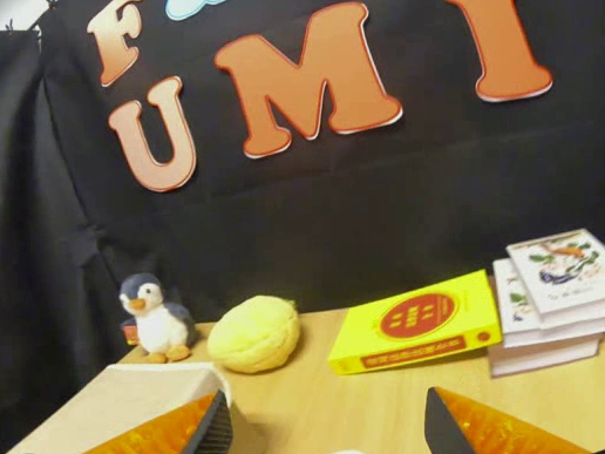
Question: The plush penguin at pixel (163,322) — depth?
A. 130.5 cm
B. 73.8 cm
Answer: B

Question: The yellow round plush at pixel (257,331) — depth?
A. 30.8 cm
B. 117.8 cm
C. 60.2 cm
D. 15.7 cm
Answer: C

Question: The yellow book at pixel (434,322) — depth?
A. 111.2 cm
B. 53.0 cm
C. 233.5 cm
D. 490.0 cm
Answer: B

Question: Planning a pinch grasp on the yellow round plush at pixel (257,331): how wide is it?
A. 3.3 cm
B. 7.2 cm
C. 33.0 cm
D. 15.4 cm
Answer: D

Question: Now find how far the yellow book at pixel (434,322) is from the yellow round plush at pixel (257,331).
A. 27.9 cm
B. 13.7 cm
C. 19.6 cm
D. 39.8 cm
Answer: A

